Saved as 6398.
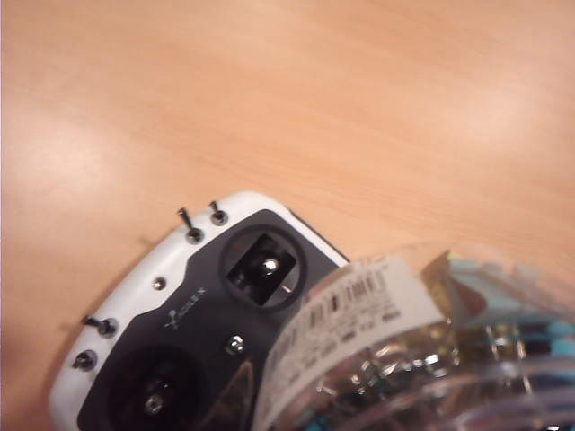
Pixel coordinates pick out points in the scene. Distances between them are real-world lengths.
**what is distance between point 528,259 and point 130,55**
0.357 metres

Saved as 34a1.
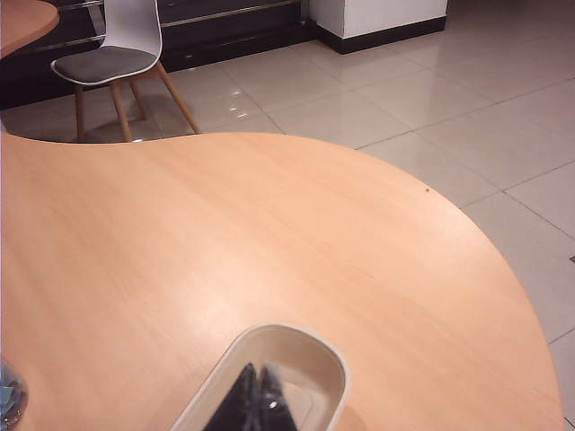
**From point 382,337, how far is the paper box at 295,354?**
0.095 metres

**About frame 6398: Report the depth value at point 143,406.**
0.204 metres

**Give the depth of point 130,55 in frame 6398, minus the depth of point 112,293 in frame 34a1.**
-0.165 metres

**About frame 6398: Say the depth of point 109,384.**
0.199 metres

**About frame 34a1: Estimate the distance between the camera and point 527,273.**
1.397 metres

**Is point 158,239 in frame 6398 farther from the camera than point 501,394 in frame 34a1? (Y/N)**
N

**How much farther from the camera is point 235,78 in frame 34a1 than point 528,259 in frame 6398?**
2.424 metres

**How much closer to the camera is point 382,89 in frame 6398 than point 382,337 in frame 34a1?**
0.071 metres

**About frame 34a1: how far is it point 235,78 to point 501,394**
2.674 metres

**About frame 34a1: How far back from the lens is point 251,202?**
0.607 metres

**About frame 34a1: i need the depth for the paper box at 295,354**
0.401 metres

